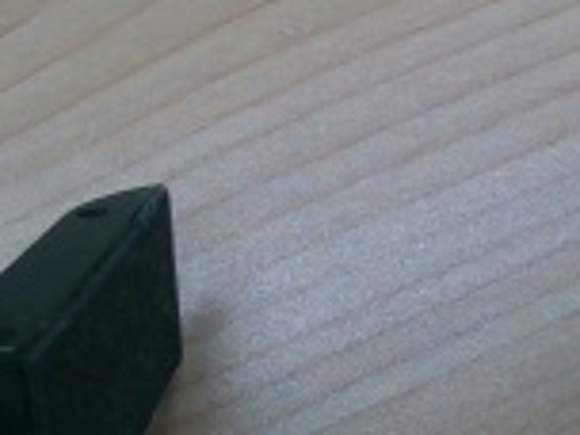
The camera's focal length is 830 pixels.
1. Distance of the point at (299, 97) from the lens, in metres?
0.128 m.
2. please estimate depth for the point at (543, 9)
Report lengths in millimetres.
132 mm.
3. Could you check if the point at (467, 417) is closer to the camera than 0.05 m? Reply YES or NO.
NO.
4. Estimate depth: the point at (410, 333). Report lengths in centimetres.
11.1 cm.
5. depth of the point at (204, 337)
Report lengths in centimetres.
11.3 cm.
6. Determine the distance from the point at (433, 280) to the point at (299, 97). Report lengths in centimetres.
3.6 cm.
